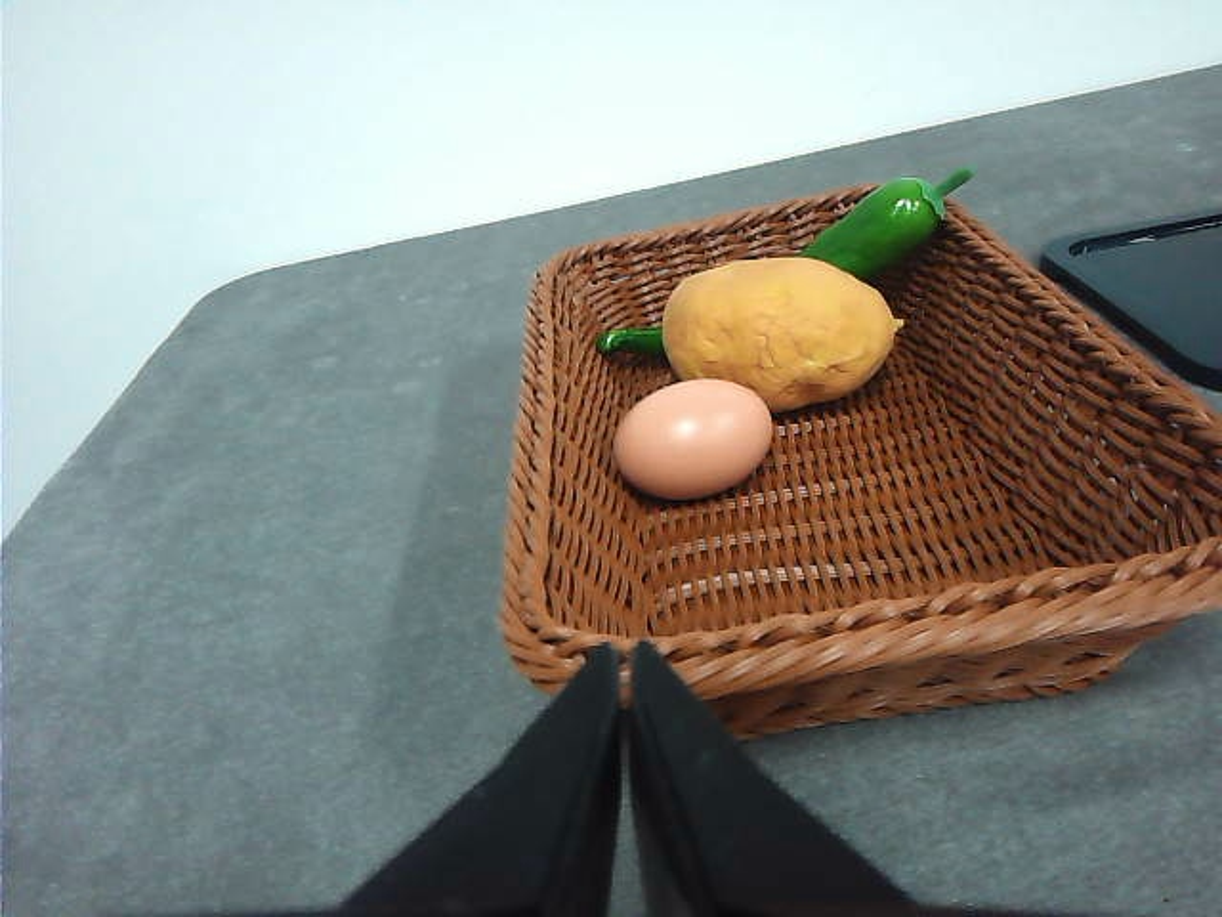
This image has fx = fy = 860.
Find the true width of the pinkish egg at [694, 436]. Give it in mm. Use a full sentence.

Side to side, the width of the pinkish egg at [694, 436] is about 58 millimetres.

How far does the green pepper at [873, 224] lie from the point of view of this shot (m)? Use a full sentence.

In this image, the depth of the green pepper at [873, 224] is roughly 0.379 metres.

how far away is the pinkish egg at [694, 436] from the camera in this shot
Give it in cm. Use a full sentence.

In this image, the depth of the pinkish egg at [694, 436] is roughly 30.8 centimetres.

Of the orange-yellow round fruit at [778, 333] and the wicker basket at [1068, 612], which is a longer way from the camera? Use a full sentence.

Of the orange-yellow round fruit at [778, 333] and the wicker basket at [1068, 612], the camera is farther from the orange-yellow round fruit.

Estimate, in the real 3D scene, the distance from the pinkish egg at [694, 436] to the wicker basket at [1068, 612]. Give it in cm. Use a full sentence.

Between the pinkish egg at [694, 436] and the wicker basket at [1068, 612], the distance is 14.5 centimetres.

